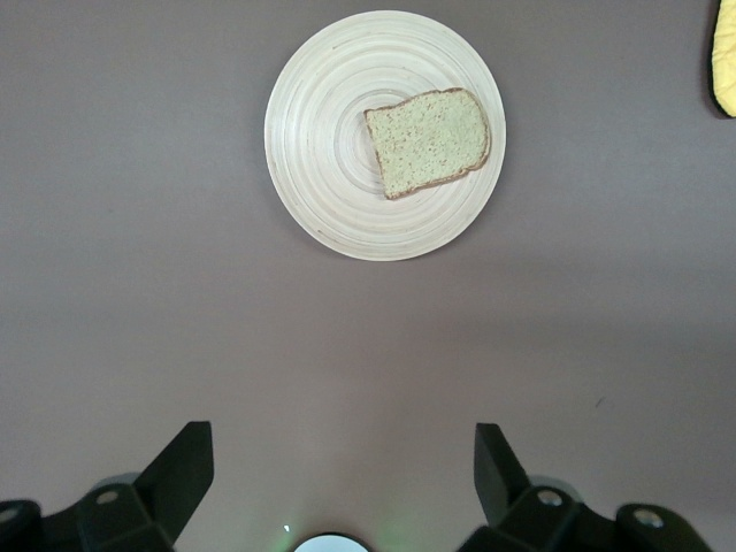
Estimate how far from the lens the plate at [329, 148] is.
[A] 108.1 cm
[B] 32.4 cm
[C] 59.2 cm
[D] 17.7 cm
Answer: C
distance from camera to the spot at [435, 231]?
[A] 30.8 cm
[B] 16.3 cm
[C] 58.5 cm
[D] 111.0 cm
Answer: C
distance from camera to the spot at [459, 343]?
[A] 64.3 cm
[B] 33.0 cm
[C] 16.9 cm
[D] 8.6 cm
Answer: A
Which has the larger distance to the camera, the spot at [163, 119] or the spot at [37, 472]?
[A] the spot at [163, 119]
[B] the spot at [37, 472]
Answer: B
